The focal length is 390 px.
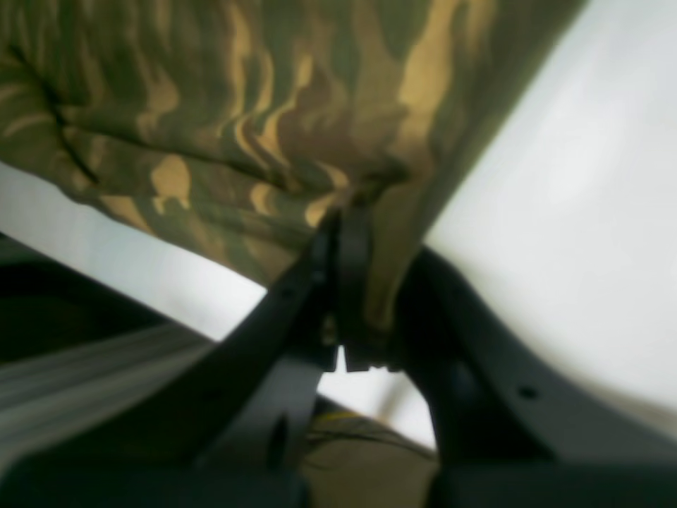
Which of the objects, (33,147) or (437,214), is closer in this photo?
(437,214)

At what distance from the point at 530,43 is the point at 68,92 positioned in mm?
234

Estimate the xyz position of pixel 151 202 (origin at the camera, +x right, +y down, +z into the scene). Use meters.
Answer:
(-0.084, -0.024, 0.185)

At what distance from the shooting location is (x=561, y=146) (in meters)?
0.107

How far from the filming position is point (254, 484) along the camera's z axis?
0.126ft

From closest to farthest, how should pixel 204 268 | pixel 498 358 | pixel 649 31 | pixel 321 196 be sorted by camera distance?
1. pixel 498 358
2. pixel 649 31
3. pixel 321 196
4. pixel 204 268

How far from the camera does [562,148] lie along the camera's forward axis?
0.107 metres

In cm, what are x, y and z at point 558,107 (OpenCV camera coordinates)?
(6.3, -4.2, 10.6)

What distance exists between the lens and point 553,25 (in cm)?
10.2

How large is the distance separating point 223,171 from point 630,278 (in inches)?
5.94

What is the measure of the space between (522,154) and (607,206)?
28mm

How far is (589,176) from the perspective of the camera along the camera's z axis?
0.340 ft

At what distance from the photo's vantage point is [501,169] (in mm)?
116

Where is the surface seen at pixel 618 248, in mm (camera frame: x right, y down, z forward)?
(80, -2, 103)

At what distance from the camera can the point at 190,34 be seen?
0.569ft

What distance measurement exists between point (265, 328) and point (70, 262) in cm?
27.6

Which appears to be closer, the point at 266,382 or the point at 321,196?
the point at 266,382

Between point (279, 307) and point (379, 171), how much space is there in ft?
0.218

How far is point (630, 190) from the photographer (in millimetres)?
99

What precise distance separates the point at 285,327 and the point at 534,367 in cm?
4.5

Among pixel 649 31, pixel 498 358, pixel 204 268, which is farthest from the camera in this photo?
pixel 204 268

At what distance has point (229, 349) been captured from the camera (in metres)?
0.070

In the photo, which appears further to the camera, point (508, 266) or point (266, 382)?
point (508, 266)
